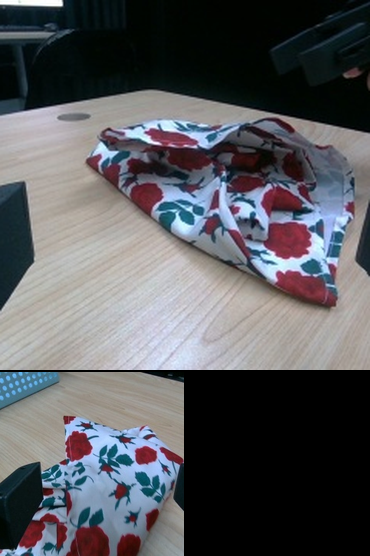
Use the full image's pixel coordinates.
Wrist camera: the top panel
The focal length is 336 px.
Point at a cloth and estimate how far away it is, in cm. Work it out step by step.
Pixel: (222, 194)
Edges: (125, 127), (345, 236)
Span in the image = sqrt((345 - 125)^2 + (236 - 127)^2) = 246 px
Physical span ≈ 17.1 cm
Depth = focal length * physical span / span in the image = 336 * 17.1 / 246 = 23.4 cm
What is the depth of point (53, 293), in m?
0.181
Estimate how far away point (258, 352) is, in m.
0.151
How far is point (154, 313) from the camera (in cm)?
17.0
